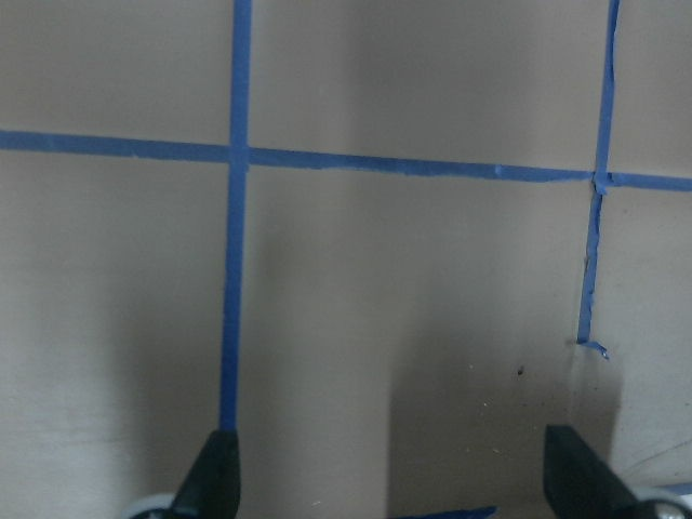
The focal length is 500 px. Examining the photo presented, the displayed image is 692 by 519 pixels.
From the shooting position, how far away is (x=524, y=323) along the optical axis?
1.130ft

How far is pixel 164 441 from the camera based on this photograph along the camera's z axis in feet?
0.97

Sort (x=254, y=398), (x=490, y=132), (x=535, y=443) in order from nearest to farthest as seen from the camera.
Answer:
(x=254, y=398)
(x=490, y=132)
(x=535, y=443)

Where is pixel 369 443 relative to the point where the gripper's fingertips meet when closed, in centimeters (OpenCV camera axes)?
(0.1, 6.1, 16.5)

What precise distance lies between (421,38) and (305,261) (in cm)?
15.4

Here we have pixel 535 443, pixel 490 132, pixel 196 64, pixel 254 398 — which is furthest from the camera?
pixel 535 443

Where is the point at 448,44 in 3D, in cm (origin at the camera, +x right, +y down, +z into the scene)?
(6.2, -13.5, 31.3)

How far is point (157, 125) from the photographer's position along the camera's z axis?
279 millimetres

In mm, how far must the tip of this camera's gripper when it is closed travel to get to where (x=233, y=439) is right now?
49

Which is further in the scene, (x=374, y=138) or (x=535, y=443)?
(x=535, y=443)

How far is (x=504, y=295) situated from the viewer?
339 millimetres

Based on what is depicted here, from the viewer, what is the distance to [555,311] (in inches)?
13.76

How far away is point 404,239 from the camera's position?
0.32 meters

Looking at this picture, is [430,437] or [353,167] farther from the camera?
[430,437]

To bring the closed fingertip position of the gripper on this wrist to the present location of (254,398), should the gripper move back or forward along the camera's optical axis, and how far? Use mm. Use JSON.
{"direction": "forward", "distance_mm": 145}

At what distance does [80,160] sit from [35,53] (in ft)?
0.19

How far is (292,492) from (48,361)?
0.16m

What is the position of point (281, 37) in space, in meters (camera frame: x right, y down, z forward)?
(-0.039, -0.129, 0.289)

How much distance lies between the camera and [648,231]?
0.36 m

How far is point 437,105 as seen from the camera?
316mm

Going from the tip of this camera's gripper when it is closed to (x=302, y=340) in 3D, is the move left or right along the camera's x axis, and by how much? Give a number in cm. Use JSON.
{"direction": "left", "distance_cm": 4.1}

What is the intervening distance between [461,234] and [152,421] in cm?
22.1

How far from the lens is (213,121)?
0.28 meters

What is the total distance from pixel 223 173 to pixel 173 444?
6.39 inches

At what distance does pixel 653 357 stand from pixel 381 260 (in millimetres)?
226

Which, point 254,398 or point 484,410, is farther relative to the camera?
point 484,410

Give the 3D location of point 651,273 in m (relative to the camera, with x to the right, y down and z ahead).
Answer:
(0.221, 0.008, 0.366)
